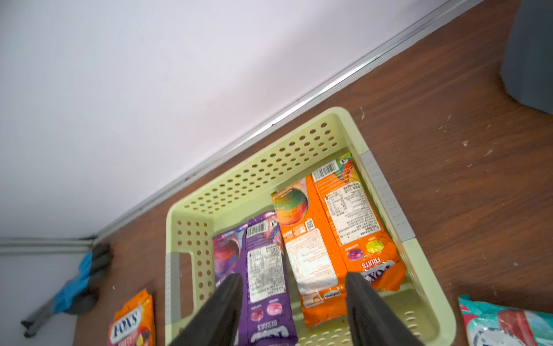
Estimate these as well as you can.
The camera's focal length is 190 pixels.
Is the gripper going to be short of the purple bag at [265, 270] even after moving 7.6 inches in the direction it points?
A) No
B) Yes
A
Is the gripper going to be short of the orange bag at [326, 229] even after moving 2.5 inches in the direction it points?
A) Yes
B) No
A
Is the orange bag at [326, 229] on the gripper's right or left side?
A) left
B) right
B
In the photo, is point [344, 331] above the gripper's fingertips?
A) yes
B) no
B
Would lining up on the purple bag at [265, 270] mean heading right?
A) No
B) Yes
A
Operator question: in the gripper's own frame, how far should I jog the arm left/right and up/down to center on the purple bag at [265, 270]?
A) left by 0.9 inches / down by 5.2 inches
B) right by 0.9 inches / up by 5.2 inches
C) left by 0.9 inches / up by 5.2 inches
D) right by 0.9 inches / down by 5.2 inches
A
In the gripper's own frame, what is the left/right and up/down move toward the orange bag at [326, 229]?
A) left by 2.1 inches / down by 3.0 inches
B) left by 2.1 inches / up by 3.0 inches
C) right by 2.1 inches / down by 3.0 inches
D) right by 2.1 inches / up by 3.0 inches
C
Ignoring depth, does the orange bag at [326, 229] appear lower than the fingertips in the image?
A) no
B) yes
A
